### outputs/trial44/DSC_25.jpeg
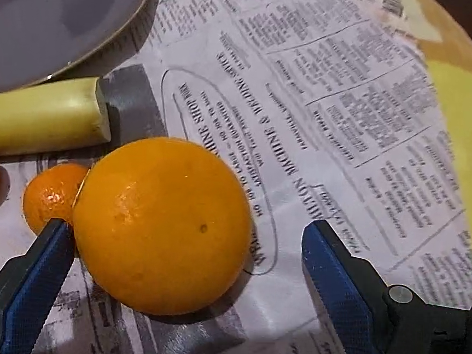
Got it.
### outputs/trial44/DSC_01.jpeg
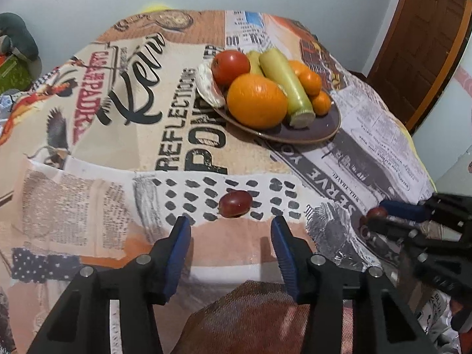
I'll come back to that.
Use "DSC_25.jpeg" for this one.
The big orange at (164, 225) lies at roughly 93 millimeters from the camera.
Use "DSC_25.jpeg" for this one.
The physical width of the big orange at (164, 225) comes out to 57 millimeters.
